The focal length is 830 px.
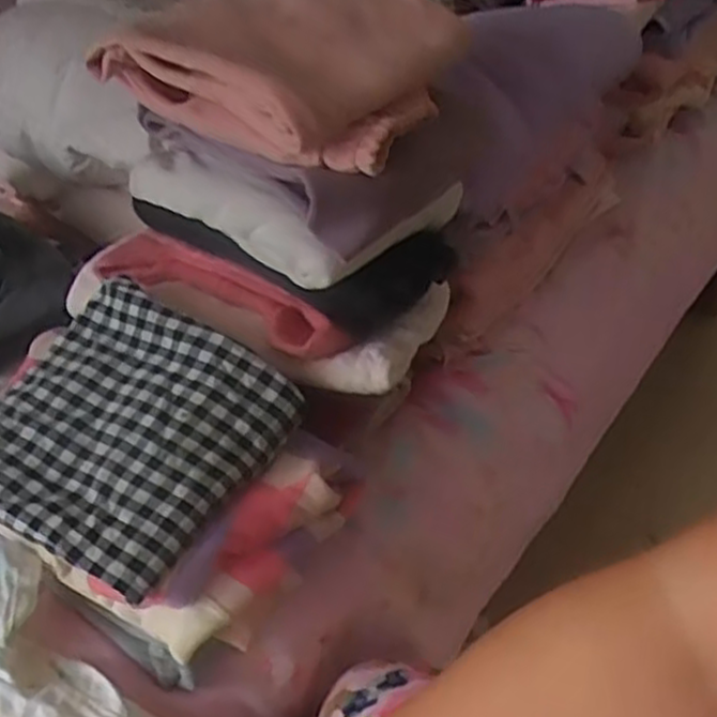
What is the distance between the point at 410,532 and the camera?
2.259ft

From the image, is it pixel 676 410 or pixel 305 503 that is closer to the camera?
pixel 305 503

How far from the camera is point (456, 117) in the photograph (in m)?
0.617

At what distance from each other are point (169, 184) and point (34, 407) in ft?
0.618

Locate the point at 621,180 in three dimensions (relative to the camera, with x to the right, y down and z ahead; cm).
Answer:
(31.5, -21.4, 100.2)

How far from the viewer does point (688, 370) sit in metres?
1.982

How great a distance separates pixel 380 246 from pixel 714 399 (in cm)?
169.0

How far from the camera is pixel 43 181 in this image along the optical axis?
91.7 cm

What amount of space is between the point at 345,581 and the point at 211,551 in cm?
15.0

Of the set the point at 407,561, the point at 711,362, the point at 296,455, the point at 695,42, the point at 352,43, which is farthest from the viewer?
the point at 711,362

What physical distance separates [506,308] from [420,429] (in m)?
0.165

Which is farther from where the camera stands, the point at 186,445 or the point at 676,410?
the point at 676,410

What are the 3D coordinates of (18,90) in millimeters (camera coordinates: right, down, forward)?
(-349, -276, 847)

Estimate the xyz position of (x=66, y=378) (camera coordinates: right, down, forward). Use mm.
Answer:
(-207, 14, 590)

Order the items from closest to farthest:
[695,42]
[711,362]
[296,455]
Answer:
[296,455], [695,42], [711,362]

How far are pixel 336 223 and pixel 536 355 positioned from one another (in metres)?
0.343

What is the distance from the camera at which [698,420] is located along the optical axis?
207.7 centimetres

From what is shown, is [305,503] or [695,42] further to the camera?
[695,42]

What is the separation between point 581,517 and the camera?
2099 mm

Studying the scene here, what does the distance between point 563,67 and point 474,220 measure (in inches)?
7.30

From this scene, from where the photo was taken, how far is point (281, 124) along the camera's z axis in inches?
19.35

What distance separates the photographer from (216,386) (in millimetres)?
565

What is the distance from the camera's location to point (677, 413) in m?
2.055
